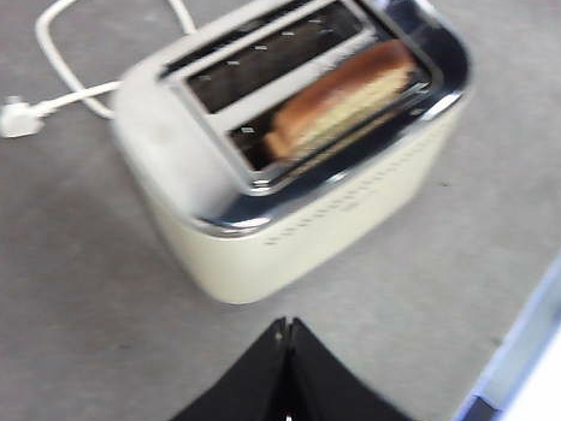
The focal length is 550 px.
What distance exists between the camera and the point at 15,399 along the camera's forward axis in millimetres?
450

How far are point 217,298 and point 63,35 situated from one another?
1.157ft

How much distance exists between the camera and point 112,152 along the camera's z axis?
553 mm

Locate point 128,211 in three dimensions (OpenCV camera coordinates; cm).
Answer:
(-14.6, 0.1, 52.7)

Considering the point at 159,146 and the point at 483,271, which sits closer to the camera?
the point at 159,146

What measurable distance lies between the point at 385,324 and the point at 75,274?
28.5 centimetres

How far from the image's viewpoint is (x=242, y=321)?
48.6 centimetres

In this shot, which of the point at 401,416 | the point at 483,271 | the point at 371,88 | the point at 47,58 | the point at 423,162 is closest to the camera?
the point at 401,416

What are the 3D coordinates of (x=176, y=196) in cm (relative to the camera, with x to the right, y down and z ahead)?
(-6.4, -0.8, 33.6)

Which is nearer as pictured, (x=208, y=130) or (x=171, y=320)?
(x=208, y=130)

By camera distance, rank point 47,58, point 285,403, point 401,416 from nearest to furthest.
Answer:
point 401,416
point 285,403
point 47,58

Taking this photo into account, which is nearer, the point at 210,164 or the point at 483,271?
the point at 210,164

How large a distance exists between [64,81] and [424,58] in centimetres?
38.4

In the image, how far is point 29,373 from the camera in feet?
1.506

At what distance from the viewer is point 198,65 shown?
1.248ft

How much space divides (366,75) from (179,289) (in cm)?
26.6

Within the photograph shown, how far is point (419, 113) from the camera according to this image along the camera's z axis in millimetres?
372

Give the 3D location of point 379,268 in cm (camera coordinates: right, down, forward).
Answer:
(9.4, 5.5, 51.3)

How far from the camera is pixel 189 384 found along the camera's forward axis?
0.461m

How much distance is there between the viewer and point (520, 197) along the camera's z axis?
55.1 cm

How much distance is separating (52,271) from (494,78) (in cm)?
50.2

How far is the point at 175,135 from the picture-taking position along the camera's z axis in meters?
0.351

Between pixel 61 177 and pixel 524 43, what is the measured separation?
1.736 ft
